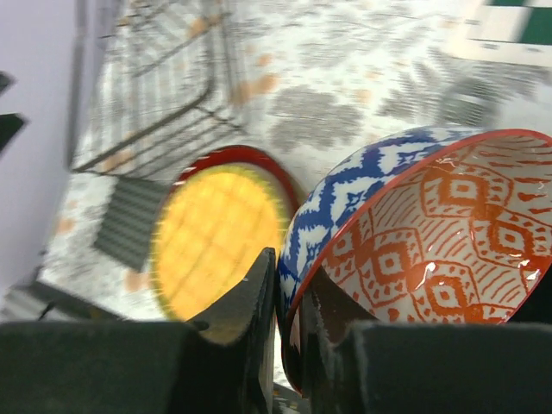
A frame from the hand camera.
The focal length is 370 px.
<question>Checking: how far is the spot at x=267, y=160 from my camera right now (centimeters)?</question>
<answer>37.9 cm</answer>
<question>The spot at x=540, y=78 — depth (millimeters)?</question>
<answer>319 mm</answer>
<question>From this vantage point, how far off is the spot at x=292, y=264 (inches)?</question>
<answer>4.3 in</answer>
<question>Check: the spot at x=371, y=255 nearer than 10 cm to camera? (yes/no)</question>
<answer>No</answer>
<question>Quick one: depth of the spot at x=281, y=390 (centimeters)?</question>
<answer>38.3 cm</answer>
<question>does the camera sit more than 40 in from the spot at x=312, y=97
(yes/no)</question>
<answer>No</answer>
